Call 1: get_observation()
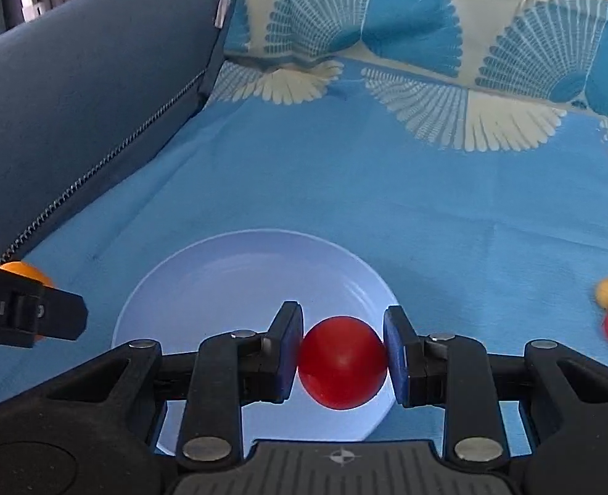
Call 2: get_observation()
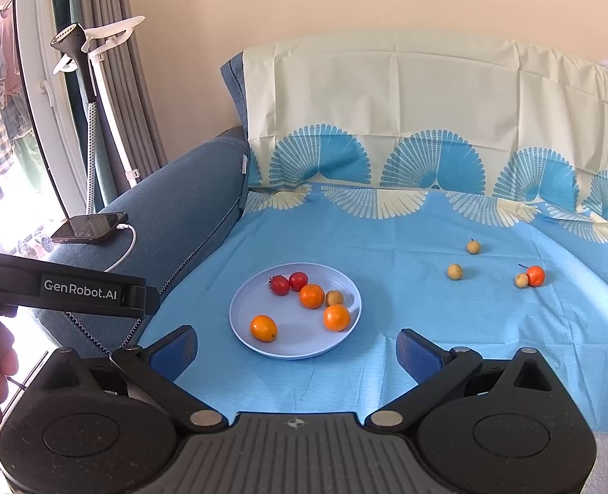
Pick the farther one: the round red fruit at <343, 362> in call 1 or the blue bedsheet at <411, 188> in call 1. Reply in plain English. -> Of the round red fruit at <343, 362> in call 1 and the blue bedsheet at <411, 188> in call 1, the more remote from the camera is the blue bedsheet.
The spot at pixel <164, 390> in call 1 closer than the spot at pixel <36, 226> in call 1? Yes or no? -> Yes.
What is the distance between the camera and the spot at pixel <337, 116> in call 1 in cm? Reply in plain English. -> The distance between the lens and the spot at pixel <337, 116> in call 1 is 52.0 centimeters.
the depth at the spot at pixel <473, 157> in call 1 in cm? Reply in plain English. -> Along the camera's viewing axis, the spot at pixel <473, 157> in call 1 is 46.0 centimeters out.
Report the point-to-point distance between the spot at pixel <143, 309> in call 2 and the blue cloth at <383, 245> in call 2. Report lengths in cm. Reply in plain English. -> The estimated distance from the blue cloth at <383, 245> in call 2 to the spot at pixel <143, 309> in call 2 is 49.8 centimeters.
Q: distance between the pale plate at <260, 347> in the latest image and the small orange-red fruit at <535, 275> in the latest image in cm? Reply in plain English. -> As the crow flies, the pale plate at <260, 347> in the latest image to the small orange-red fruit at <535, 275> in the latest image is 47.5 centimeters.
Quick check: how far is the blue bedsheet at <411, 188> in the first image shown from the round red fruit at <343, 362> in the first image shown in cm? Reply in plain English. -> The actual distance between the blue bedsheet at <411, 188> in the first image shown and the round red fruit at <343, 362> in the first image shown is close to 33.5 centimeters.
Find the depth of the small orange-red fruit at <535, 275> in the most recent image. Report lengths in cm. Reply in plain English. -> In camera coordinates, the small orange-red fruit at <535, 275> in the most recent image has a depth of 42.4 centimeters.
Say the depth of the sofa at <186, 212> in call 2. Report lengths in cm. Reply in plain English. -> The depth at the sofa at <186, 212> in call 2 is 56.2 centimeters.
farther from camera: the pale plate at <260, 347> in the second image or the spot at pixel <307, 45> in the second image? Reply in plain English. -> Between the pale plate at <260, 347> in the second image and the spot at pixel <307, 45> in the second image, the one lying at greater depth is the spot at pixel <307, 45> in the second image.
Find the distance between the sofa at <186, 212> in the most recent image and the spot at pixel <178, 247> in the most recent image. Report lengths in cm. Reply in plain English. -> The 3D distance between the sofa at <186, 212> in the most recent image and the spot at pixel <178, 247> in the most recent image comes to 7.4 centimeters.
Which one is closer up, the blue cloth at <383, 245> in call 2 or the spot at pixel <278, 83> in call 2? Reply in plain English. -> Of the blue cloth at <383, 245> in call 2 and the spot at pixel <278, 83> in call 2, the one in front from the camera's view is the blue cloth at <383, 245> in call 2.
